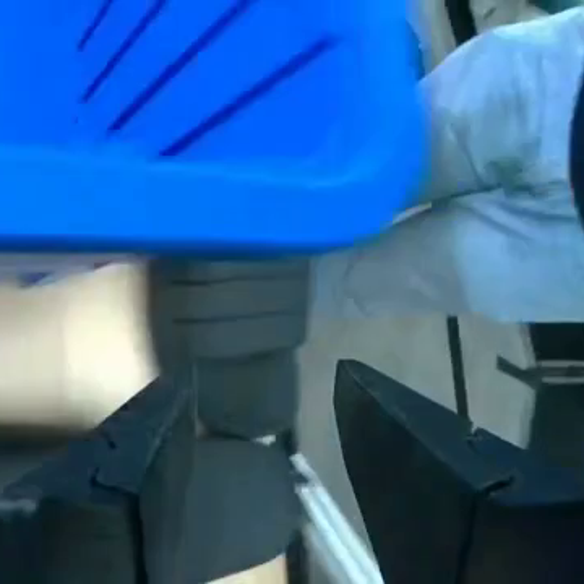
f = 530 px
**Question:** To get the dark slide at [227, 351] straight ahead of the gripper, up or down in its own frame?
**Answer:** The gripper should go down.

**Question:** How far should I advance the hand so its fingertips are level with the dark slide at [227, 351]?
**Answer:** I'd say 19.4 cm.

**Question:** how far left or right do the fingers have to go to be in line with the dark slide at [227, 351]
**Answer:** Just about 1.0 cm to the left.

